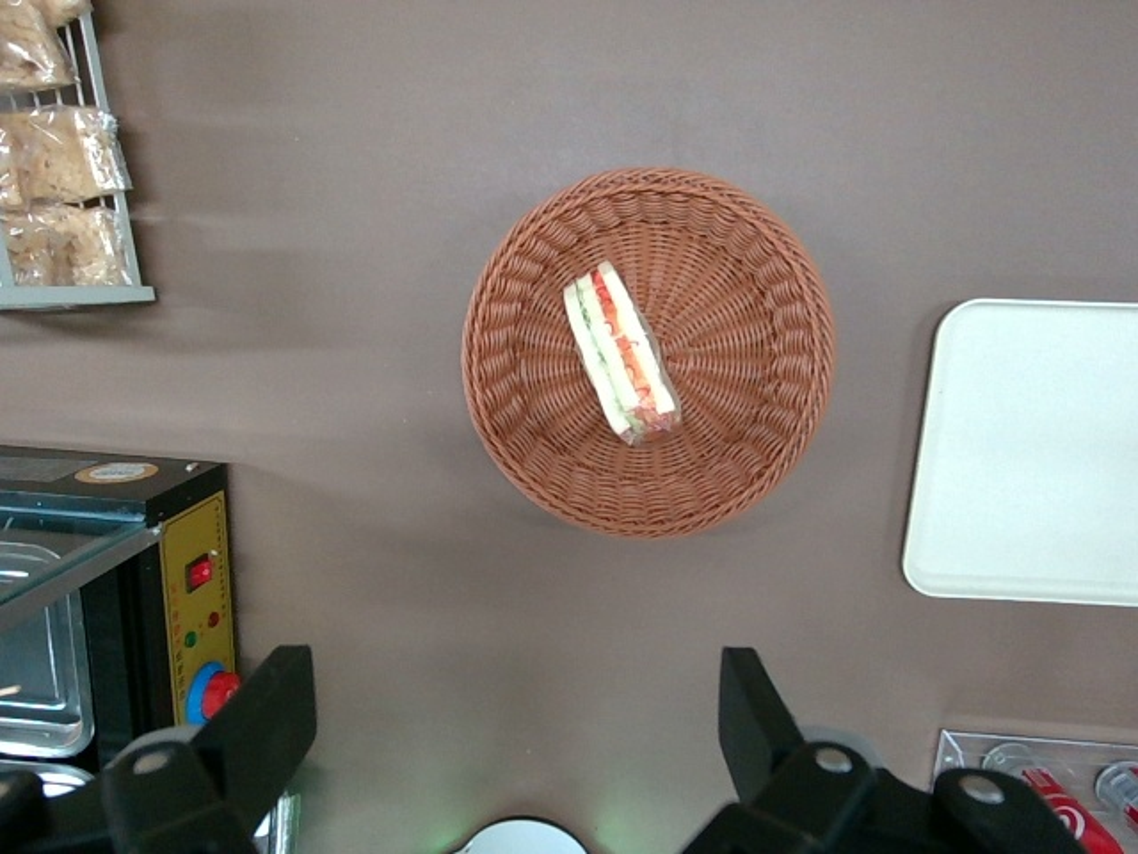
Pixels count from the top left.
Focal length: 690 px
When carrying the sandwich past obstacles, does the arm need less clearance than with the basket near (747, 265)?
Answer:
Yes
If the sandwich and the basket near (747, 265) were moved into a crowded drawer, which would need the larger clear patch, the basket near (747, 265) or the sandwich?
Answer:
The basket
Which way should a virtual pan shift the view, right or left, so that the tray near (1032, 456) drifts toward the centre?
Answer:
Right
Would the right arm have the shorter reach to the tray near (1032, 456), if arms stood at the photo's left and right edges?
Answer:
Yes
